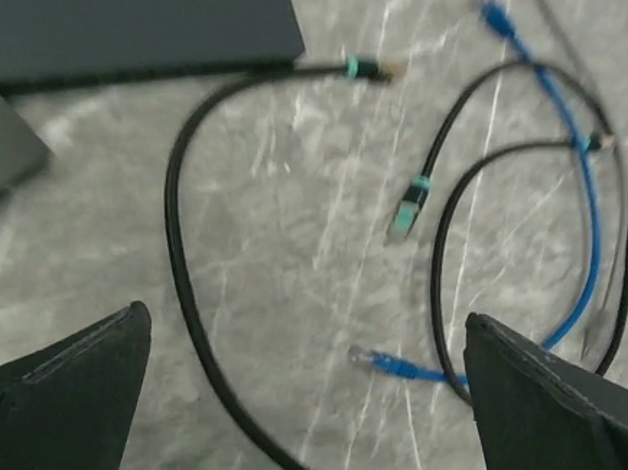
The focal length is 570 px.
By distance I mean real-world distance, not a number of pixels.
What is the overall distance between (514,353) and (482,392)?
24 mm

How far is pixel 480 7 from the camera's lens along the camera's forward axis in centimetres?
43.2

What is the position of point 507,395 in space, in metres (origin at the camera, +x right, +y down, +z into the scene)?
(0.039, 0.032, 0.111)

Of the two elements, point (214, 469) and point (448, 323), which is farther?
point (448, 323)

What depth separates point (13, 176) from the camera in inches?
9.22

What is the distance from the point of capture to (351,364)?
1.066 ft

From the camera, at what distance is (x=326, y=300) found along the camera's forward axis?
0.324m

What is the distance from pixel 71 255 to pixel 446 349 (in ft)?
0.724

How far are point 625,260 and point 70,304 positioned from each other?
43.1 cm

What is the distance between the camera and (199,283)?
290 millimetres

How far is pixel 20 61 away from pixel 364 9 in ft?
0.717

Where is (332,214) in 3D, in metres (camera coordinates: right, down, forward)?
(0.011, -0.012, 0.336)

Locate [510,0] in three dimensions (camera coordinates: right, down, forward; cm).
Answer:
(15.7, -18.8, 45.3)

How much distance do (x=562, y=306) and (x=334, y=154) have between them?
0.218 m

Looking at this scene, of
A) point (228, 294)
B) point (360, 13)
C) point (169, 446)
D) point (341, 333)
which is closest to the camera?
point (169, 446)

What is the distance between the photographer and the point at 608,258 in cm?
45.9

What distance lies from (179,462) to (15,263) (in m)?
0.120

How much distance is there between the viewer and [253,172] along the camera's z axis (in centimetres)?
31.6

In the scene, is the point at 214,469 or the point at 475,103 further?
the point at 475,103

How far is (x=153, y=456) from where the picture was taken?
0.868 ft

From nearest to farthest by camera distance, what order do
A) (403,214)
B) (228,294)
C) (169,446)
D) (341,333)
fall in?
(169,446) < (228,294) < (341,333) < (403,214)

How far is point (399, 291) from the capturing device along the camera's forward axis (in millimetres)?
350

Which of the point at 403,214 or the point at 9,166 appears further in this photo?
the point at 403,214
